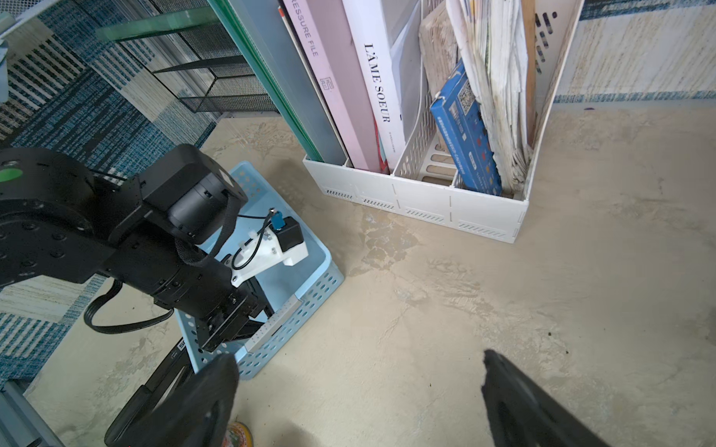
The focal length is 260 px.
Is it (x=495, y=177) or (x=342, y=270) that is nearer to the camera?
(x=495, y=177)

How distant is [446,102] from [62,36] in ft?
2.543

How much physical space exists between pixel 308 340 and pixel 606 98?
0.605m

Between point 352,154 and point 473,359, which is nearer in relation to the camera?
point 473,359

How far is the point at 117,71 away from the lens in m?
0.607

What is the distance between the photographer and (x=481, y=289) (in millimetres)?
341

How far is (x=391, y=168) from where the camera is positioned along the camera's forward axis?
44.8 cm

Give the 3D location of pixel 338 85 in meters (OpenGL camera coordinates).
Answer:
(-0.022, 0.145, -0.291)

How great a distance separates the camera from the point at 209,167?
22.9 cm

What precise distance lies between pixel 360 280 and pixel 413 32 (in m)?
0.314

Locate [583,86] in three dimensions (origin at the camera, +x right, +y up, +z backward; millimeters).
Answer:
(379, 215, -435)

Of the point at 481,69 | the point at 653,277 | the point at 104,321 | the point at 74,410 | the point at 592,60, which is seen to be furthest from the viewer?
the point at 104,321

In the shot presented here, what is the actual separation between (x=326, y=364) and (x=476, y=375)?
0.620 ft

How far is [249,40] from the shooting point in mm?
287

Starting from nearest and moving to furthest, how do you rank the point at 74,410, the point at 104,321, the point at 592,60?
the point at 592,60 < the point at 74,410 < the point at 104,321

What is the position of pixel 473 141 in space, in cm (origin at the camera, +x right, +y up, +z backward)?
(13.8, 9.1, -31.0)

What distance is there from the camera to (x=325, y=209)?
0.491 meters

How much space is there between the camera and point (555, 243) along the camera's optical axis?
34.0cm

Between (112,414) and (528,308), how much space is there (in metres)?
0.642

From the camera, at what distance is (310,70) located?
288 millimetres

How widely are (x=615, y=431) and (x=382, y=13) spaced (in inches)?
17.22

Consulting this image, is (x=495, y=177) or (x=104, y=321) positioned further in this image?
(x=104, y=321)

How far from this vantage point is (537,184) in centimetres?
38.5
